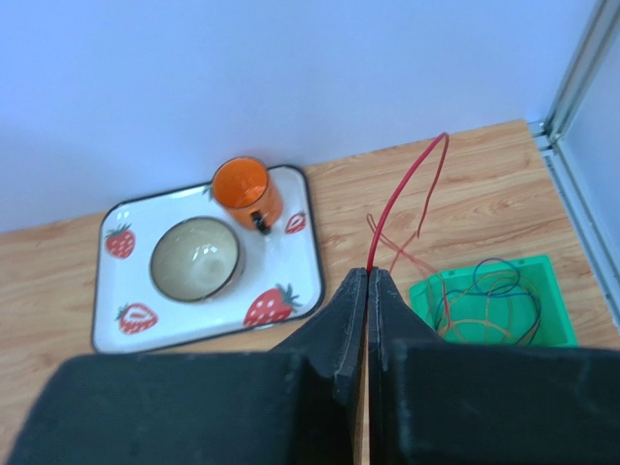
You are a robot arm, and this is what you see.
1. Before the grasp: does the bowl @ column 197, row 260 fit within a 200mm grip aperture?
yes
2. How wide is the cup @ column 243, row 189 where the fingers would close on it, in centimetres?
roughly 11.4cm
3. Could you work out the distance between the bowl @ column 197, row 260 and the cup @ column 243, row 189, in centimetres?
roughly 12.8cm
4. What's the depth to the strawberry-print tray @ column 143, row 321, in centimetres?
roughly 62.2cm
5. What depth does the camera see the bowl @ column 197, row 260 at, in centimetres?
roughly 62.8cm
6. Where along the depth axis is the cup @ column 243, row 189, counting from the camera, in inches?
roughly 25.1in
